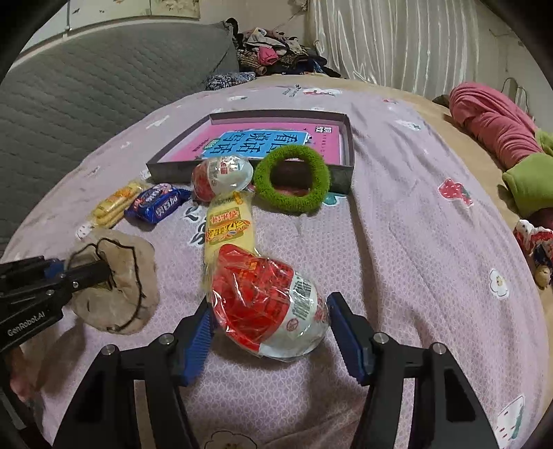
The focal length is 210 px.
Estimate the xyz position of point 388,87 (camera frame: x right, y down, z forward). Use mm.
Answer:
(769, -1036, 994)

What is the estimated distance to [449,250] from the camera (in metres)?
0.154

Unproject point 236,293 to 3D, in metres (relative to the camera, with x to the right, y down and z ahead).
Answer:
(-0.017, 0.023, 0.093)

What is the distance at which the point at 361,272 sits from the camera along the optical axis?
0.504 ft

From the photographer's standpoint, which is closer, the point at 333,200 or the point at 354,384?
the point at 354,384

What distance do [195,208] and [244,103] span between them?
46.4 centimetres

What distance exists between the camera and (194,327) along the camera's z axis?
0.081 m

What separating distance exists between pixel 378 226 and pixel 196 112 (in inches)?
24.27

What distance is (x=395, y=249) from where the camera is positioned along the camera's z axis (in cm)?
16.0

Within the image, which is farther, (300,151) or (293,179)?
(293,179)

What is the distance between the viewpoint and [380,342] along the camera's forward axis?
68 mm

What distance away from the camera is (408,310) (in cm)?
12.0

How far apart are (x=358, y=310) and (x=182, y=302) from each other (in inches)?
5.04

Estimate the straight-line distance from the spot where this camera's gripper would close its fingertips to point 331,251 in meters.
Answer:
0.067

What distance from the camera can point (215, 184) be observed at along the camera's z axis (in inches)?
8.48

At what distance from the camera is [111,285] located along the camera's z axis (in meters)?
0.130

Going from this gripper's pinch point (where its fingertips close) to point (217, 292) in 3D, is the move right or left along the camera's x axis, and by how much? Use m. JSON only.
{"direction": "left", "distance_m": 0.028}

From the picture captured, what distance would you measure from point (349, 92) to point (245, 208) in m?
0.806

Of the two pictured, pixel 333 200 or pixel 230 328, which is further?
pixel 333 200

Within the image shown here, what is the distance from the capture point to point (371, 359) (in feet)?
0.211

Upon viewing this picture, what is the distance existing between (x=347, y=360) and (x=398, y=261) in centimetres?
10.9

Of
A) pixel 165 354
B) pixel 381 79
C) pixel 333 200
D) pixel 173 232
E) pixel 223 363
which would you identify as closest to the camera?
pixel 165 354

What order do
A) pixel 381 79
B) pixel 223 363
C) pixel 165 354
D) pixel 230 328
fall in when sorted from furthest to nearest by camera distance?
pixel 381 79 → pixel 223 363 → pixel 230 328 → pixel 165 354

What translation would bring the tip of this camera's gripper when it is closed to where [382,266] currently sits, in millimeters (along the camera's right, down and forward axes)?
(80, -18, 15)

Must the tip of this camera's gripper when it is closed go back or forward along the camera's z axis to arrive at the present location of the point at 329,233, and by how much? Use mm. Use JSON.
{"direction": "forward", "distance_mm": 56}

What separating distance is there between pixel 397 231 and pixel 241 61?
188.9 centimetres

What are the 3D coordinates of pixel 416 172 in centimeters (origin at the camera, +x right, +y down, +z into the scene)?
(21.2, -10.2, 25.2)
